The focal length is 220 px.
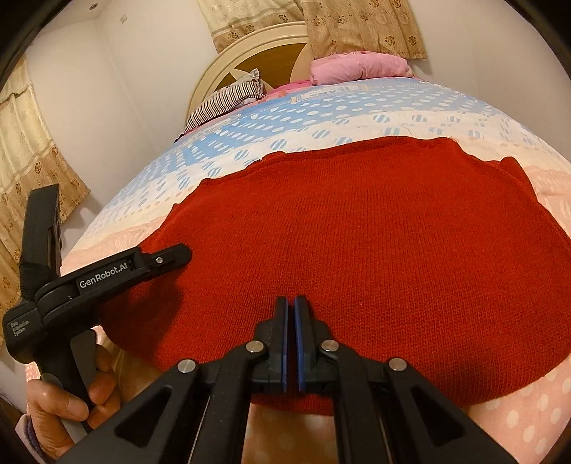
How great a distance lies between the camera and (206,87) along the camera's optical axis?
53.69 inches

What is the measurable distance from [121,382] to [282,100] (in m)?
0.979

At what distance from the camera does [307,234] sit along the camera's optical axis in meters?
0.153

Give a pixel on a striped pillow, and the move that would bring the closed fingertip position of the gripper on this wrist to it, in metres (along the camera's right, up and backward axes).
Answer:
(228, 100), offset (-0.377, 1.000, -1.070)

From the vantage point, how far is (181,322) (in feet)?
0.433

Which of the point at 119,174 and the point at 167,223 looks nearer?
the point at 167,223

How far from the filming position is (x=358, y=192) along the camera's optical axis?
0.555ft

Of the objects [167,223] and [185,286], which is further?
[167,223]

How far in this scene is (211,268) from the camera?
0.526 feet

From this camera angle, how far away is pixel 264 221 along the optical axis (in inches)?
7.07

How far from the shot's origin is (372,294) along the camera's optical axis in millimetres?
107

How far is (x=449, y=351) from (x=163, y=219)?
35.6cm

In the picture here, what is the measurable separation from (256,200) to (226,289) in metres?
0.101

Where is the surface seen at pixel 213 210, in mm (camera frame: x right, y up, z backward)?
(-76, 37, -223)

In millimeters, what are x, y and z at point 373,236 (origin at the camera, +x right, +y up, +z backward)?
(56, 6, -134)

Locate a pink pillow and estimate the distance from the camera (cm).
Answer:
(357, 66), 78.4 cm

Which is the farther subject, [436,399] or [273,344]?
[273,344]

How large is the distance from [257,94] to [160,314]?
145.1cm

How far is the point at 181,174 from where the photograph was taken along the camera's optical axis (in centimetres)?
42.9
